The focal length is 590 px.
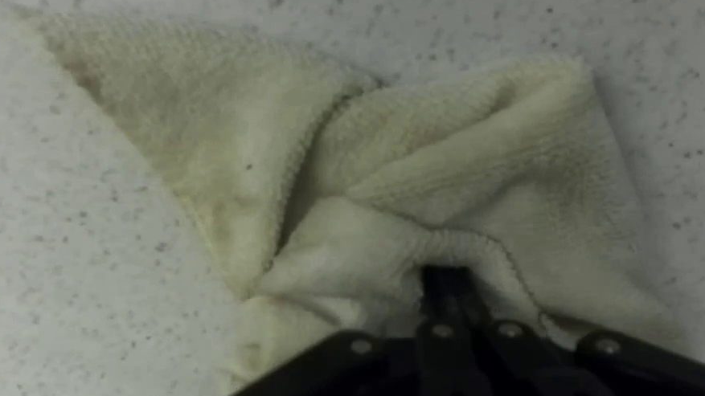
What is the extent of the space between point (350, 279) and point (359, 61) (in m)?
0.056

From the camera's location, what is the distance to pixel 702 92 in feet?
0.529

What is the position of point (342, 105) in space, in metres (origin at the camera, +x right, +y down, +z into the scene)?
(-0.003, -0.023, 0.148)

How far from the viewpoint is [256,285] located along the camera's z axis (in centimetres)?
16.1

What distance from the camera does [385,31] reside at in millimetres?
151

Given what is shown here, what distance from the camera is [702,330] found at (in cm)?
19.7

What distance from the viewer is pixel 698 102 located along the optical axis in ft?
0.534

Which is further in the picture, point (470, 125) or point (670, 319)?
point (670, 319)

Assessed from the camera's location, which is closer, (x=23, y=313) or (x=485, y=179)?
(x=485, y=179)

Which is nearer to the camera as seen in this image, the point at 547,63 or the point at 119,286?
the point at 547,63

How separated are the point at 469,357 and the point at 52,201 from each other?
0.124 metres

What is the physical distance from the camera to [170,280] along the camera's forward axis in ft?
0.589

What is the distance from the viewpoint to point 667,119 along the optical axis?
0.539 feet

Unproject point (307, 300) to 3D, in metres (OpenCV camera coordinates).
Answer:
(-0.012, 0.027, 0.154)

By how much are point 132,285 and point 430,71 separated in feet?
0.359

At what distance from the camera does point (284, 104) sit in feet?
0.482

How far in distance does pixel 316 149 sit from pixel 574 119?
0.063 meters

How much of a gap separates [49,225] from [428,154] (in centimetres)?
11.1

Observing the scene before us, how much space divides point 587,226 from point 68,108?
0.140m

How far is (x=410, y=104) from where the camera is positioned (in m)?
0.147

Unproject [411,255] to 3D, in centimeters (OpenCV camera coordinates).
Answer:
(1.5, 1.5, 15.3)
